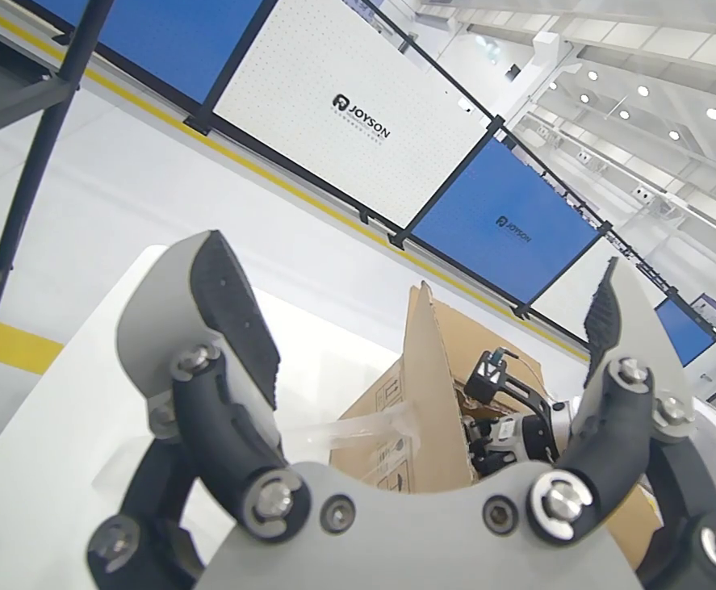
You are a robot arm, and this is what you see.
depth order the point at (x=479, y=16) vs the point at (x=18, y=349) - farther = The point at (x=479, y=16)
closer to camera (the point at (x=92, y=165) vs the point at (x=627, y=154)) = The point at (x=92, y=165)
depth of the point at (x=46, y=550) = 0.33 m
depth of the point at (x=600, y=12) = 5.57 m
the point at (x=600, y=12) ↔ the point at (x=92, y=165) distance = 7.97 m
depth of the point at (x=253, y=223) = 2.00 m
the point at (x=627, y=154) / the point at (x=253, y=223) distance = 7.59 m
